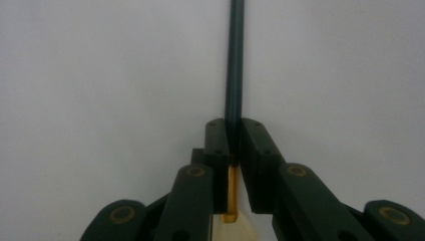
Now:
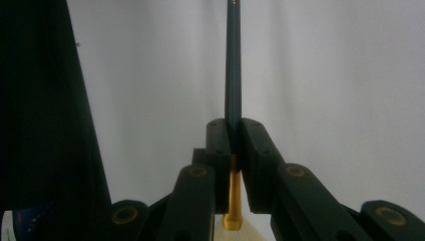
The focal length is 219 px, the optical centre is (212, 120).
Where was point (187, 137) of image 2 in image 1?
[79, 180]
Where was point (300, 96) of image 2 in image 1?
[204, 79]
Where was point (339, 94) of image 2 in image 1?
[256, 59]
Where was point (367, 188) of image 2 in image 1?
[336, 176]
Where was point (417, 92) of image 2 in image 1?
[362, 21]
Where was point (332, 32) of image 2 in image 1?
out of view
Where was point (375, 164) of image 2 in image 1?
[337, 139]
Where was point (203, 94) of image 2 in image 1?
[79, 118]
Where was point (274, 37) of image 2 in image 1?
[142, 10]
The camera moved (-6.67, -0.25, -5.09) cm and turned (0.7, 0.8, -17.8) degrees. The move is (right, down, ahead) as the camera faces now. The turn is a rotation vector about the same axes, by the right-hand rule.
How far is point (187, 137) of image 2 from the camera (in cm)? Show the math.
Match in image 1: (79, 180)
Lens distortion: small
Corrected for the turn = (79, 180) rotated by (-0.7, -0.8, 17.8) degrees = (62, 139)
Parallax in x = 62 - 187 = -125 px
Pixels from centre = 62 - 212 = -150 px
Depth = (focal length · move right - pixels from centre · move ahead) / parallax = (219 · (-6.67) - (-150) · (-5.09)) / (-125) = (-1460.73 - 763.5) / (-125) = -2224.23 / (-125) = 17.8 cm
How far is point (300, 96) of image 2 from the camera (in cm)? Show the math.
Match in image 1: (204, 79)
Lens distortion: small
Corrected for the turn = (204, 79) rotated by (-0.7, -0.8, 17.8) degrees = (213, 81)
Parallax in x = 213 - 300 = -87 px
Pixels from centre = 213 - 212 = 1 px
Depth = (focal length · move right - pixels from centre · move ahead) / parallax = (219 · (-6.67) - 1 · (-5.09)) / (-87) = (-1460.73 - (-5.09)) / (-87) = -1455.64 / (-87) = 16.7 cm
